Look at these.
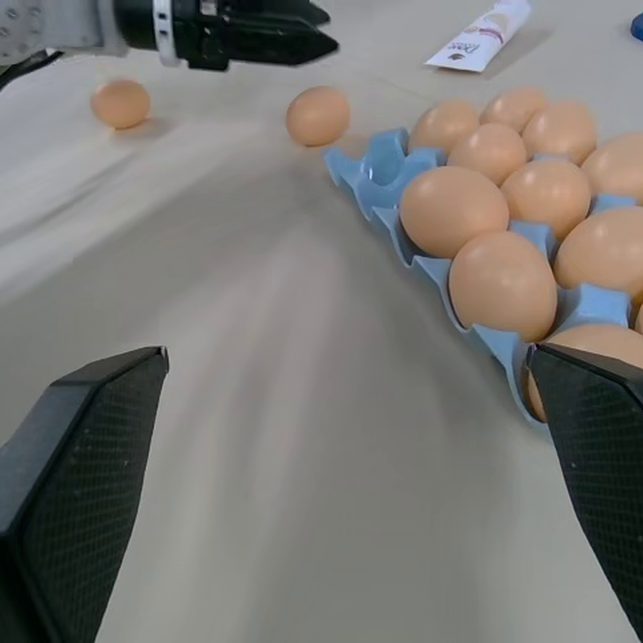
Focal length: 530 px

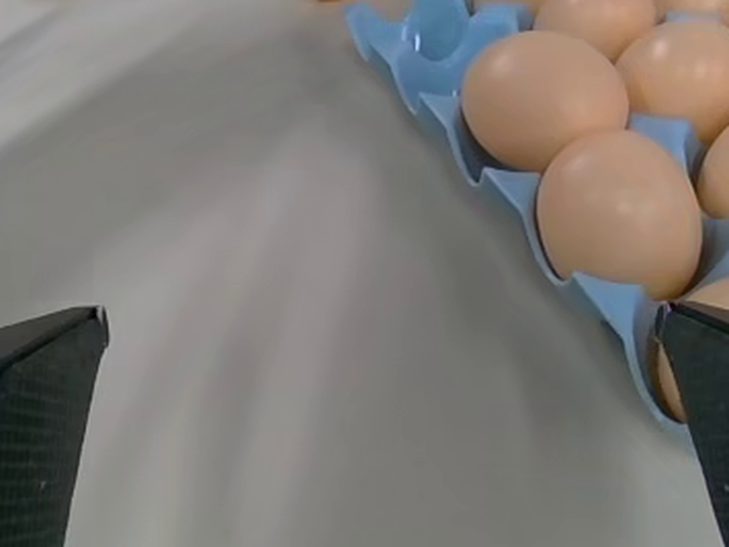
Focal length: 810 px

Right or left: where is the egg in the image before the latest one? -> Right
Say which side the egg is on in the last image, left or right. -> Right
